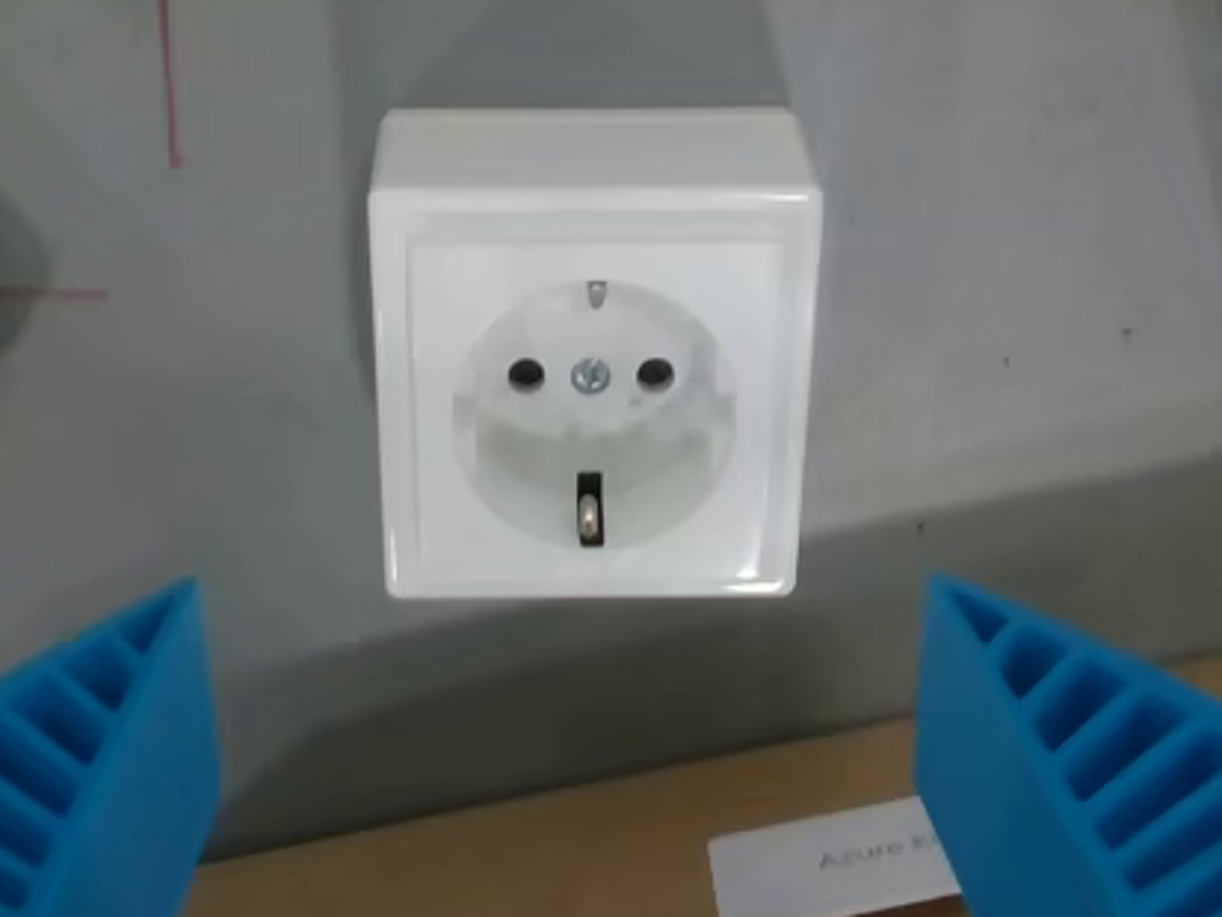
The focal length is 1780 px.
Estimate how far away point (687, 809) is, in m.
0.32
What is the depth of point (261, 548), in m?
0.31
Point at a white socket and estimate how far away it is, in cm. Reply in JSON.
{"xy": [590, 276], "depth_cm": 24.1}
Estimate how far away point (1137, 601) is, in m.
0.32
